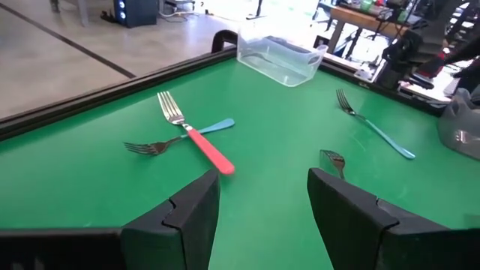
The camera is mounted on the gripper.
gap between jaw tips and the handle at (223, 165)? Around 20.0 cm to the handle at (223, 165).
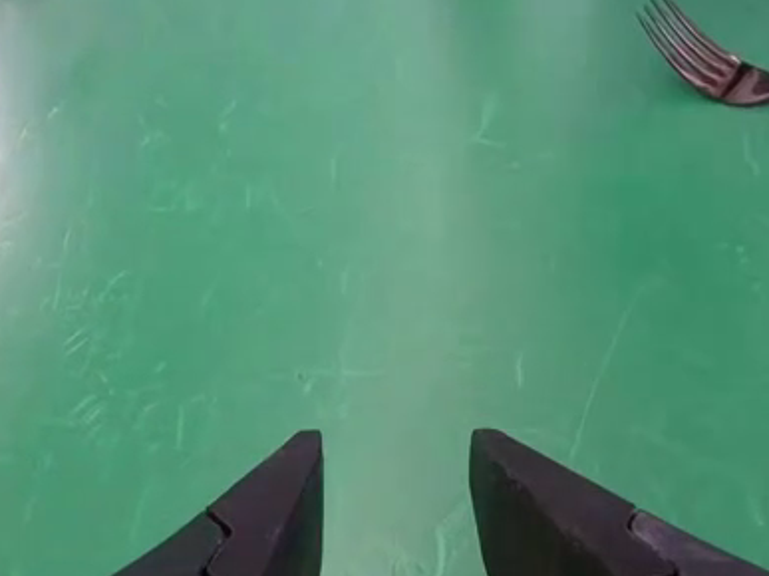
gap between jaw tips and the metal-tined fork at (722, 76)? Around 26.6 cm to the metal-tined fork at (722, 76).
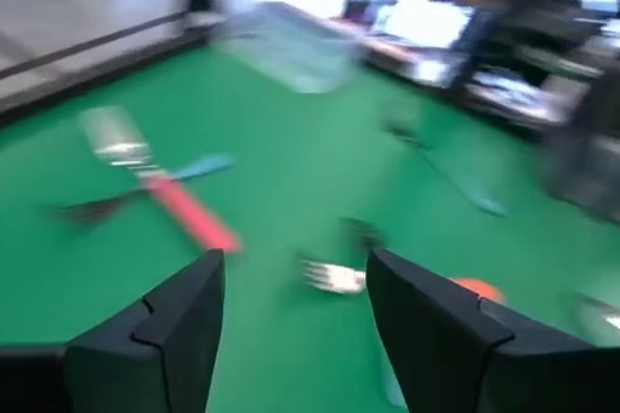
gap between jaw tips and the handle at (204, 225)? Around 20.8 cm to the handle at (204, 225).
